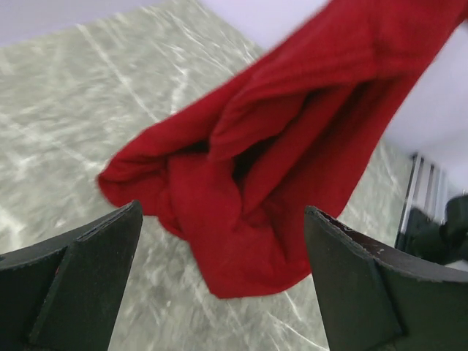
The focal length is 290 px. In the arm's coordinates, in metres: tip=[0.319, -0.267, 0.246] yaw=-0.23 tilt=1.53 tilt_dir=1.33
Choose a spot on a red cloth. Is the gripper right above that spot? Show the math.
Red cloth: pixel (281, 140)
Going straight down, the gripper lands at: (162, 307)
Gap right in the image ≈ 0.079 m
Gap up in the image ≈ 0.133 m
Image right, in the arm's axes = (cos(yaw), sin(yaw)) = (cos(-0.23), sin(-0.23)) = (0.974, -0.228)
Image up, in the arm's axes = (-sin(yaw), cos(yaw)) = (0.228, 0.974)
Move = gap right × image right + gap up × image up = 0.079 × (0.974, -0.228) + 0.133 × (0.228, 0.974) = (0.107, 0.112) m
New position = tip + move = (0.319, -0.267) + (0.107, 0.112) = (0.426, -0.155) m
Distance to move = √(0.107² + 0.112²) = 0.155 m
Lined up (within 0.02 m)? 0.155 ≥ 0.02, so no
